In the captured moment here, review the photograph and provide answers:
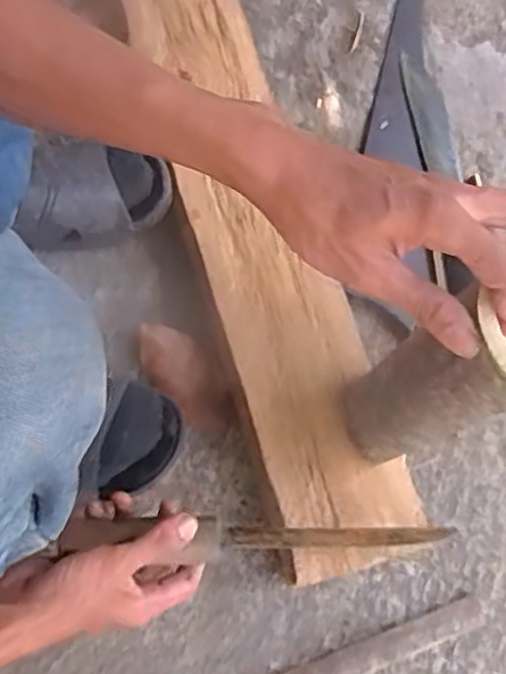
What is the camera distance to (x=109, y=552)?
0.509m

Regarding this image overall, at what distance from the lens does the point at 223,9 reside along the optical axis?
703 mm

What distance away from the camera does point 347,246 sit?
0.347m

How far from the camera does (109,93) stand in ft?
1.079

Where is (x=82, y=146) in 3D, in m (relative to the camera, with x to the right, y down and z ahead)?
(-0.160, -0.181, 0.664)

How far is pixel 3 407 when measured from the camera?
0.215m

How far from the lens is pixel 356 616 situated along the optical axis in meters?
0.650

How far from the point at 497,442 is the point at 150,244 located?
37.2 centimetres

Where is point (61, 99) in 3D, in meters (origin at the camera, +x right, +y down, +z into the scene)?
(-0.091, -0.114, 0.336)

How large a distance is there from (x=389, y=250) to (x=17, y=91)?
7.70 inches

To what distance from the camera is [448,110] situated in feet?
2.490

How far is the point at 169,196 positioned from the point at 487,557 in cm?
42.7

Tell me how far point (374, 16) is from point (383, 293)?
0.540 meters

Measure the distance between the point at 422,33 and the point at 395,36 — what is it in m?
0.031

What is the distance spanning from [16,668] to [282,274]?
1.268 ft

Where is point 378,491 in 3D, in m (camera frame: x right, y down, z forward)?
(0.101, 0.121, 0.614)

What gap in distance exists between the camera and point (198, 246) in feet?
2.172

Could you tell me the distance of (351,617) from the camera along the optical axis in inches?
25.57
